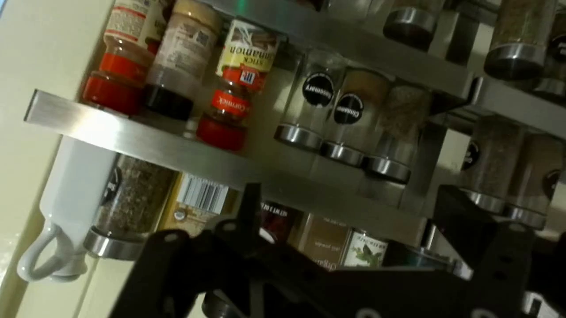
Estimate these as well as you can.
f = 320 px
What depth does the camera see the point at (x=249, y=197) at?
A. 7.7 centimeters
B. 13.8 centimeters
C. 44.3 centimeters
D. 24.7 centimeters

B. 13.8 centimeters

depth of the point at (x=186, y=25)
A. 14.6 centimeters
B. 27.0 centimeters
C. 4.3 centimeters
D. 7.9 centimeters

B. 27.0 centimeters

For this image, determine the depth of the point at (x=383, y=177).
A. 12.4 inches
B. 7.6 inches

A. 12.4 inches

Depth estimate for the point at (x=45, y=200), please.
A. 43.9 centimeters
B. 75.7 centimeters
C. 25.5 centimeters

C. 25.5 centimeters

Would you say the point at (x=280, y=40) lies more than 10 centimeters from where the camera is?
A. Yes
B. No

A. Yes

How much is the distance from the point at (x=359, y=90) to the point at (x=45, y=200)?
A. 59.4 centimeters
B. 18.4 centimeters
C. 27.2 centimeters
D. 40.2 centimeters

C. 27.2 centimeters

